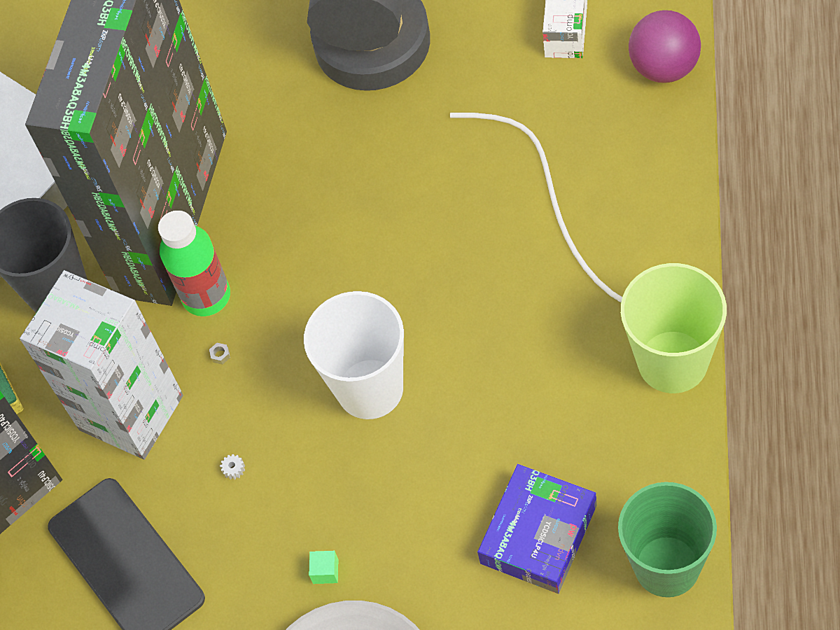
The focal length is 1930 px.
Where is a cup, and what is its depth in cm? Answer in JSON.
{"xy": [358, 351], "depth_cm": 169.5}
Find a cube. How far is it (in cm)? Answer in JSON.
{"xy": [323, 567], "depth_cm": 160.5}
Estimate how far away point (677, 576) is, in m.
1.511
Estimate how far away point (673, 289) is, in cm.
163.8
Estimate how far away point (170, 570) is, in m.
1.633
